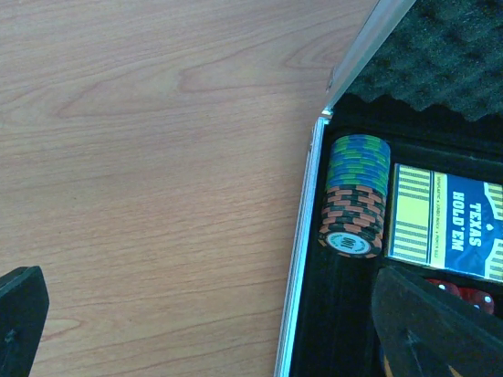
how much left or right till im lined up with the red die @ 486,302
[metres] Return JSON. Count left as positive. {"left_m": -0.172}
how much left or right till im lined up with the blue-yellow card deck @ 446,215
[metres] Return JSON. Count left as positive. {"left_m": -0.156}
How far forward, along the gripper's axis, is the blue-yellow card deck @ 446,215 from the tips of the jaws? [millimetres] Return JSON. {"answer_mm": 125}
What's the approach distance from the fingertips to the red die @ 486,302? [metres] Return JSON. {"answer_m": 0.091}
